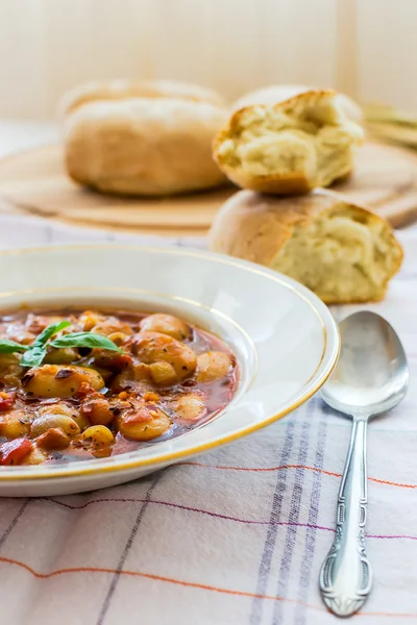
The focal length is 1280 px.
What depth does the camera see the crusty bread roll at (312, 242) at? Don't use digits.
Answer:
Seventy-four centimetres
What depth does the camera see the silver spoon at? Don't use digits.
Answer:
Sixty centimetres
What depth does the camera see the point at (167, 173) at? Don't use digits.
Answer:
Ninety-four centimetres
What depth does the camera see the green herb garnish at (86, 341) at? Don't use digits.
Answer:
Fifty-nine centimetres
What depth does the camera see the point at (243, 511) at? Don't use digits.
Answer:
Fifty-three centimetres
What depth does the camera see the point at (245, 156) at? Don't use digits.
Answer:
Seventy-two centimetres
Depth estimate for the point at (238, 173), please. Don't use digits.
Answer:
Seventy-three centimetres
